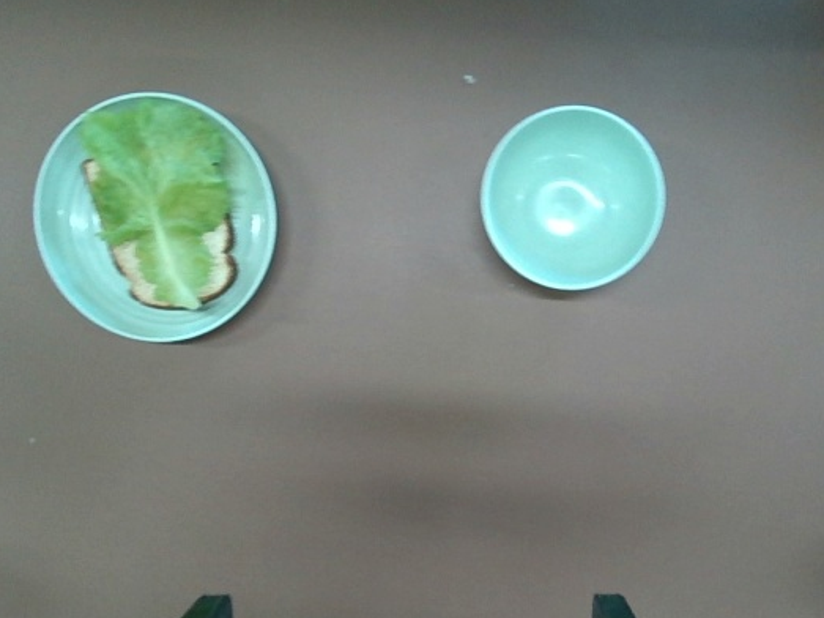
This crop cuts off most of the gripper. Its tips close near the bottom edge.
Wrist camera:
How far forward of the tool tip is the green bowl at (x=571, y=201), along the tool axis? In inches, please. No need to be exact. 14 inches
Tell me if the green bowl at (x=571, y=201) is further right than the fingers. Yes
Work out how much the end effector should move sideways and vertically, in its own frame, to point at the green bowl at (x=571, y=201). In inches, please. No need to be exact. Right: 4 inches, up: 7 inches
